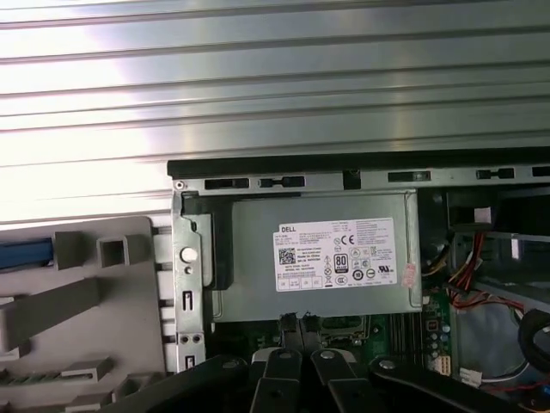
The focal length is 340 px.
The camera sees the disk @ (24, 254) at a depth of 29.0 centimeters.
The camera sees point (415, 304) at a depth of 21.5 centimeters.
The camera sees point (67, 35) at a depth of 37.3 centimeters.
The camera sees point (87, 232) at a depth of 36.4 centimeters.
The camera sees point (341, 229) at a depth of 21.5 centimeters.
